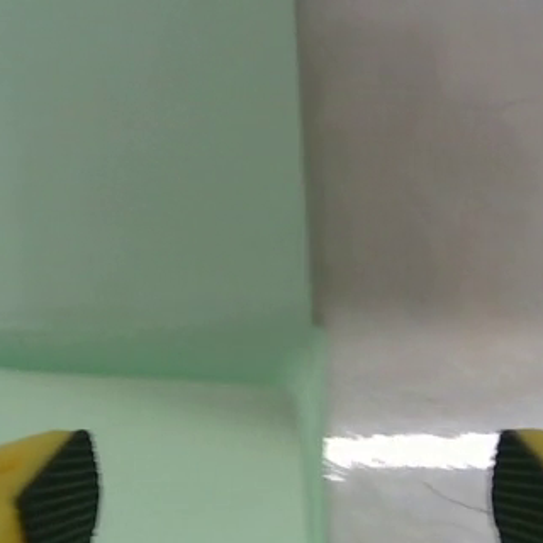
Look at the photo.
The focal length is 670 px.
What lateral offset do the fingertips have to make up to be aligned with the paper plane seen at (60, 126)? I'd say 4.4 cm to the left.
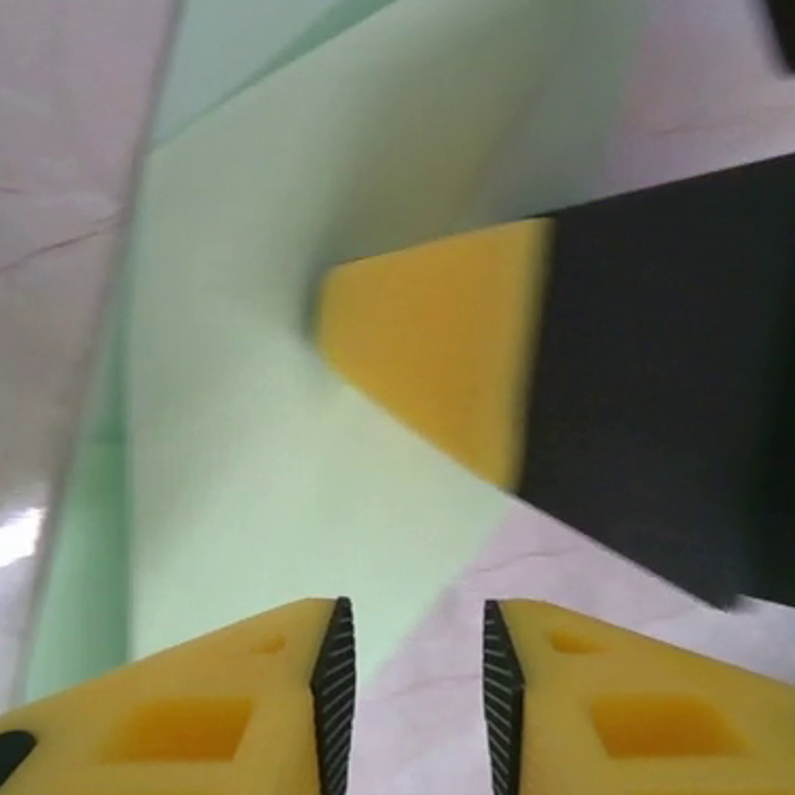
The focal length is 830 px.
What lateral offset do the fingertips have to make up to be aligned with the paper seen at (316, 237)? I'd say 1.5 cm to the left.
